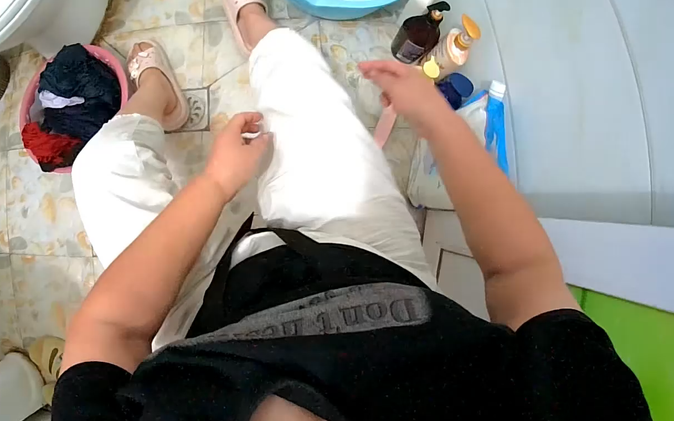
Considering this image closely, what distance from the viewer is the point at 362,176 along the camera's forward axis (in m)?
0.411

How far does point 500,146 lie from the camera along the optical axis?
54.2cm

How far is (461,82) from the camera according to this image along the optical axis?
2.145ft

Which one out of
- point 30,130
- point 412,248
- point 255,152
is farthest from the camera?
point 30,130

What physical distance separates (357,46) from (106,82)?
2.016 feet

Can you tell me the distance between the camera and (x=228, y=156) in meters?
0.367

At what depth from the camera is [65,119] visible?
0.518 m

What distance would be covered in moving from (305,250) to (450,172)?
0.184 metres

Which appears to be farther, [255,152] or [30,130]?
[30,130]

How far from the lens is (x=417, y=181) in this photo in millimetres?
793

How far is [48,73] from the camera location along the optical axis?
496 millimetres

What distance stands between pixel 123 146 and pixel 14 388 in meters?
0.660

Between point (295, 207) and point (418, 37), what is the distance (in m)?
0.545

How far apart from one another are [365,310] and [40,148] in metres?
0.737

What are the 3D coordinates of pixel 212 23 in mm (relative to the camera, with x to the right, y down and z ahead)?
(-297, -482, 731)

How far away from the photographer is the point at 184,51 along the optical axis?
0.716 m

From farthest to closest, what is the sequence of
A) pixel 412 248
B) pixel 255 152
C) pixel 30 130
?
pixel 30 130
pixel 412 248
pixel 255 152

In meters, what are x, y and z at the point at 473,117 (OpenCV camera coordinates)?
(0.280, -0.180, 0.627)

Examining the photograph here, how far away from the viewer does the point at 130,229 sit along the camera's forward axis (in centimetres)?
36.1

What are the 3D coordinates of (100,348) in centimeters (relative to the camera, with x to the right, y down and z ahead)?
(-17.5, 11.0, 19.9)

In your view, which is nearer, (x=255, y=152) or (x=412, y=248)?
(x=255, y=152)

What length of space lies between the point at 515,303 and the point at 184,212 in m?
0.329
